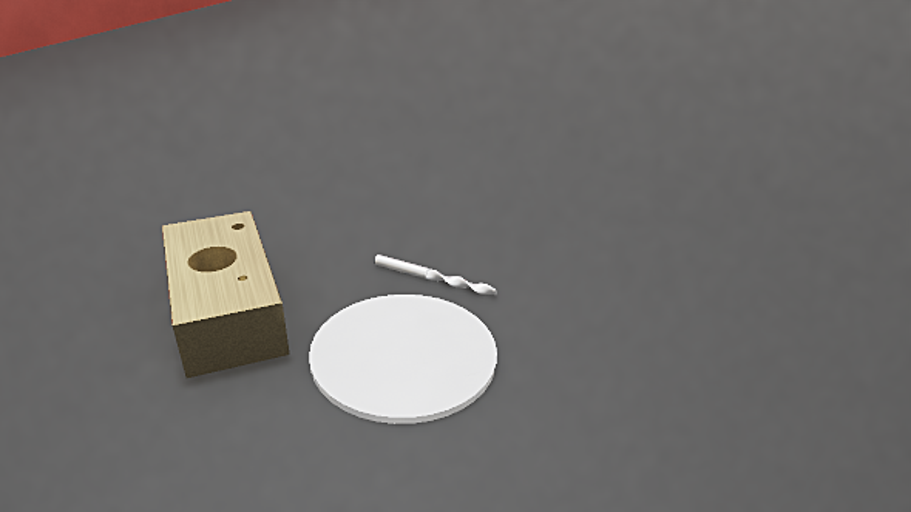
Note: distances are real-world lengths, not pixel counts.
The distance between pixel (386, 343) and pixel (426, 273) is 0.07 metres.
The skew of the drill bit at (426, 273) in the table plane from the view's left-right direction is 24 deg.
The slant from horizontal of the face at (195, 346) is 90 deg.
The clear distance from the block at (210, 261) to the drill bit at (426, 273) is 0.07 metres.
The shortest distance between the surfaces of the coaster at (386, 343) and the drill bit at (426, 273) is 0.02 metres.
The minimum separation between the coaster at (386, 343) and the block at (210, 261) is 0.01 metres.
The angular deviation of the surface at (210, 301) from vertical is 90 deg.
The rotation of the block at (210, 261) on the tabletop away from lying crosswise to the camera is 67 deg.
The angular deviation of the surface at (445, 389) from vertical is 90 deg.
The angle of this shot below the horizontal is 32 deg.
